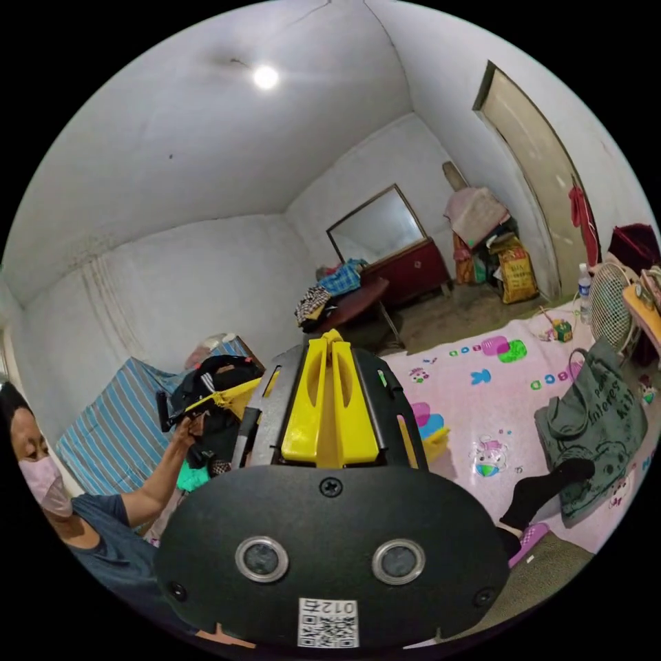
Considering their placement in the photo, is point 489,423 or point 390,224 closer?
point 489,423

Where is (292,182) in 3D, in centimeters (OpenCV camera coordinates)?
(-67.3, -269.4, 274.5)

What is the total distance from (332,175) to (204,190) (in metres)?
2.232

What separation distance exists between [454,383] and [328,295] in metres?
2.018

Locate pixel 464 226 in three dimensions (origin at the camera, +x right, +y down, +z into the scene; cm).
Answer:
(148.3, -121.4, 163.7)

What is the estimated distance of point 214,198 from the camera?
2.072 m

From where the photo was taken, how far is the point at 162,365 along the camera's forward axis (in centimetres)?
166.9

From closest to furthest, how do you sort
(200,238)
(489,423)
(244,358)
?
(489,423), (244,358), (200,238)

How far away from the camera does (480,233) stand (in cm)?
158.1

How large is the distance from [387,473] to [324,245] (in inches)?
157.21

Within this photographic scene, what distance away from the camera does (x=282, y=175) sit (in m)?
2.423

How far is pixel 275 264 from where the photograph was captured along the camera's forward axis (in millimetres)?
3182

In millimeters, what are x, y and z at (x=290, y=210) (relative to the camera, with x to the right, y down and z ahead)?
(-823, -2609, 3488)

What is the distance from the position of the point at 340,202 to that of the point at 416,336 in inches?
106.45

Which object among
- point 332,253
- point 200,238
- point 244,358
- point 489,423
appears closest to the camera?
point 489,423

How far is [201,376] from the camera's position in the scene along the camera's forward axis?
112.8cm

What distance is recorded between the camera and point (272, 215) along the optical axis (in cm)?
337.5

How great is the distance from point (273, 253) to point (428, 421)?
11.198 ft

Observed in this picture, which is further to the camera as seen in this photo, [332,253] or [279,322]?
[332,253]

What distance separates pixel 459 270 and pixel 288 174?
317.2 cm

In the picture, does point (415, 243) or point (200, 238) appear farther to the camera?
point (415, 243)

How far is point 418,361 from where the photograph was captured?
991 mm

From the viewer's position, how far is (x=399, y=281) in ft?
9.735
